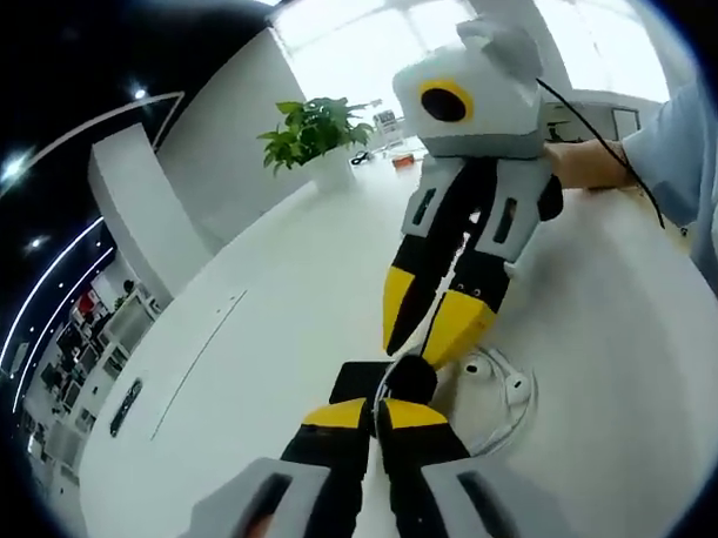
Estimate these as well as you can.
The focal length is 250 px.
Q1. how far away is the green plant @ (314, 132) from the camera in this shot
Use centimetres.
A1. 64.8

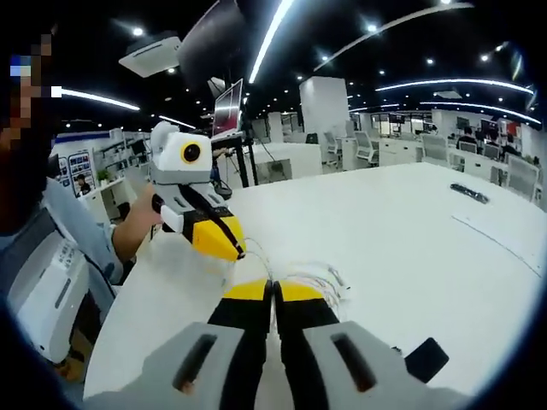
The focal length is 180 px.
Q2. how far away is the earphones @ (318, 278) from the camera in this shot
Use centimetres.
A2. 18.8

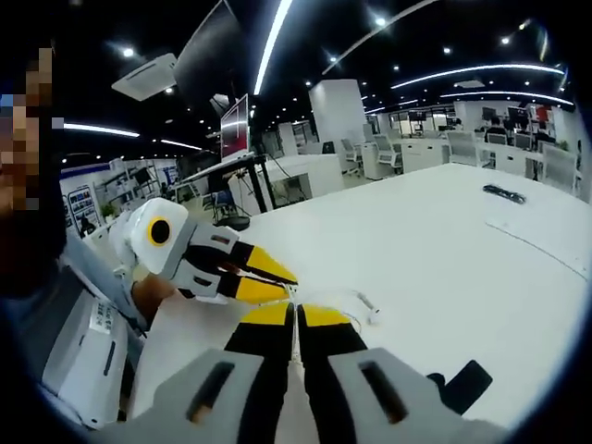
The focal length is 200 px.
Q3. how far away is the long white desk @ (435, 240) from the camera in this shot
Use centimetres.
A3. 25.5

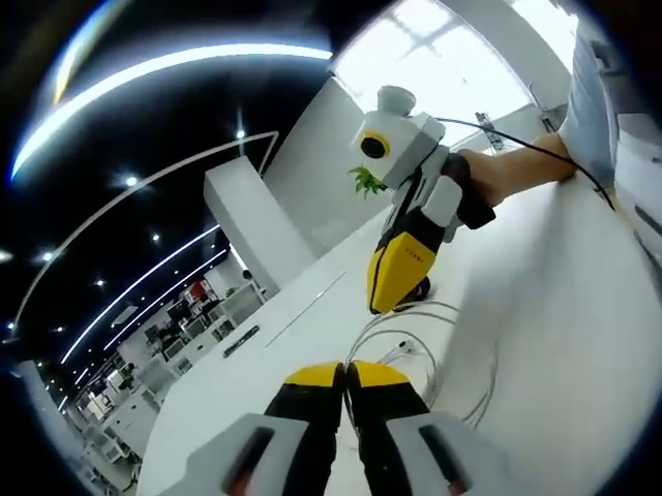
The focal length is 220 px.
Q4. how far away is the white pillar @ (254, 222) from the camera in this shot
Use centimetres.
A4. 272.3

